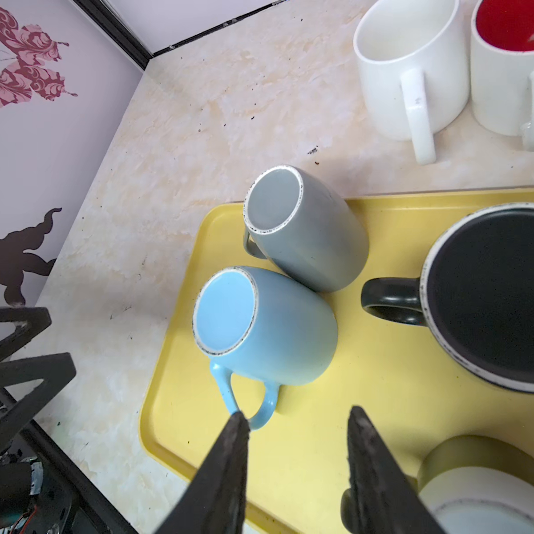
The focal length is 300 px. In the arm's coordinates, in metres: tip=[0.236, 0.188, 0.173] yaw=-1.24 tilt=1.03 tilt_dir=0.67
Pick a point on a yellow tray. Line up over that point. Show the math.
Yellow tray: at (424, 401)
Going straight down, the gripper lands at: (403, 425)
Gap right in the picture ≈ 0.017 m
Gap up in the picture ≈ 0.014 m
Picture right, in the arm's axes = (cos(yaw), sin(yaw)) = (cos(-1.24), sin(-1.24)) = (0.325, -0.946)
Picture up, in the arm's axes = (-sin(yaw), cos(yaw)) = (0.946, 0.325)
Move = gap right · picture right + gap up · picture up = 0.017 · (0.325, -0.946) + 0.014 · (0.946, 0.325) = (0.019, -0.012) m
New position = tip + move = (0.236, 0.188) + (0.019, -0.012) = (0.255, 0.176) m
Length of the move = √(0.019² + (-0.012)²) = 0.022 m
Already lined up (within 0.02 m)? 0.022 ≥ 0.02, so no
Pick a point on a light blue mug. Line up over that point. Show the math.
Light blue mug: at (264, 325)
Going straight down, the gripper lands at: (403, 425)
Gap right in the picture ≈ -0.060 m
Gap up in the picture ≈ 0.053 m
Picture right, in the arm's axes = (cos(yaw), sin(yaw)) = (cos(-1.24), sin(-1.24)) = (0.325, -0.946)
Picture up, in the arm's axes = (-sin(yaw), cos(yaw)) = (0.946, 0.325)
Move = gap right · picture right + gap up · picture up = -0.060 · (0.325, -0.946) + 0.053 · (0.946, 0.325) = (0.031, 0.074) m
New position = tip + move = (0.236, 0.188) + (0.031, 0.074) = (0.267, 0.262) m
Length of the move = √(0.031² + 0.074²) = 0.080 m
Already lined up (within 0.02 m)? 0.080 ≥ 0.02, so no
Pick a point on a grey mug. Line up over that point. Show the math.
Grey mug: at (305, 232)
Going straight down, the gripper lands at: (403, 425)
Gap right in the picture ≈ -0.029 m
Gap up in the picture ≈ 0.112 m
Picture right, in the arm's axes = (cos(yaw), sin(yaw)) = (cos(-1.24), sin(-1.24)) = (0.325, -0.946)
Picture up, in the arm's axes = (-sin(yaw), cos(yaw)) = (0.946, 0.325)
Move = gap right · picture right + gap up · picture up = -0.029 · (0.325, -0.946) + 0.112 · (0.946, 0.325) = (0.097, 0.064) m
New position = tip + move = (0.236, 0.188) + (0.097, 0.064) = (0.333, 0.252) m
Length of the move = √(0.097² + 0.064²) = 0.116 m
Already lined up (within 0.02 m)? 0.116 ≥ 0.02, so no
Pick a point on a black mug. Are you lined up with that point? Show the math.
Black mug: at (525, 295)
Going straight down, the gripper lands at: (403, 425)
Gap right in the picture ≈ 0.079 m
Gap up in the picture ≈ 0.048 m
Picture right, in the arm's axes = (cos(yaw), sin(yaw)) = (cos(-1.24), sin(-1.24)) = (0.325, -0.946)
Picture up, in the arm's axes = (-sin(yaw), cos(yaw)) = (0.946, 0.325)
Move = gap right · picture right + gap up · picture up = 0.079 · (0.325, -0.946) + 0.048 · (0.946, 0.325) = (0.071, -0.059) m
New position = tip + move = (0.236, 0.188) + (0.071, -0.059) = (0.307, 0.129) m
Length of the move = √(0.071² + (-0.059)²) = 0.092 m
Lined up (within 0.02 m)? 0.092 ≥ 0.02, so no
